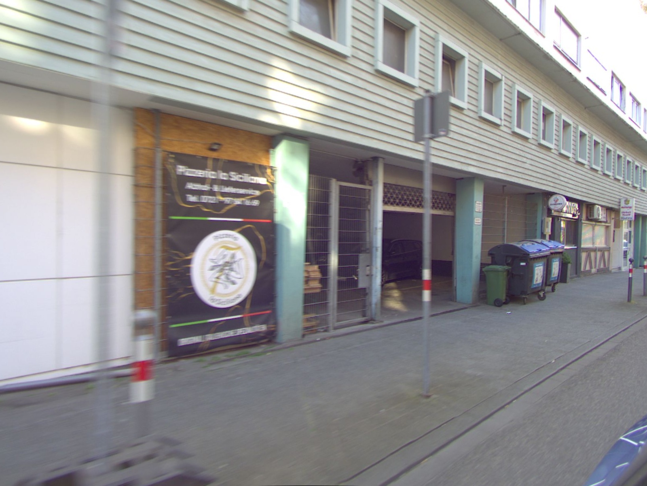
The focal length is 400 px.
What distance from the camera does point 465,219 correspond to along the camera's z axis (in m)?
10.1

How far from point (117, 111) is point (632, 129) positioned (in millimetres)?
23306

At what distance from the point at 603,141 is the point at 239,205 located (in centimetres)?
1706

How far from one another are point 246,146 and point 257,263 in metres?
1.63

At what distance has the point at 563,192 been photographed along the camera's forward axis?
506 inches

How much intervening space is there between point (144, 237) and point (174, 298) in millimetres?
795

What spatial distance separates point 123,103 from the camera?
170cm

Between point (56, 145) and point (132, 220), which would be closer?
point (56, 145)

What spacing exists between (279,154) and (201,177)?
4.41 feet

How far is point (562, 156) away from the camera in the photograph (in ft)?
44.0

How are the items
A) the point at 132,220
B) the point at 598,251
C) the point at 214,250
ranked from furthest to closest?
the point at 598,251
the point at 214,250
the point at 132,220

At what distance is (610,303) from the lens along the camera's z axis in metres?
9.84

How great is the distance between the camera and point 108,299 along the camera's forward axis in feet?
15.2

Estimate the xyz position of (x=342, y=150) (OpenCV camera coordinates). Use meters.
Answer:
(0.33, -1.60, 7.24)

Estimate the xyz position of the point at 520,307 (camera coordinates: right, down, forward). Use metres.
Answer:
(4.48, 1.41, 9.33)

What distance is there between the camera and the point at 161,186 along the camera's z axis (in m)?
4.92

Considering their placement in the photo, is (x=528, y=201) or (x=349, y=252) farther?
(x=528, y=201)

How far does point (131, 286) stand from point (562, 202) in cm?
1283

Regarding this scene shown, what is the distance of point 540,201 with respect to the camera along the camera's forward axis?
1316 cm

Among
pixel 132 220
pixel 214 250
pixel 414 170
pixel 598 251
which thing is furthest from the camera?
pixel 598 251

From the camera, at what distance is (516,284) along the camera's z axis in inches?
395

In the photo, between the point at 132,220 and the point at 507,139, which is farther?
the point at 507,139

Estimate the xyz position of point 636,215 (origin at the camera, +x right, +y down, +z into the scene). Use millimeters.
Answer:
(17764, -1519, 23427)
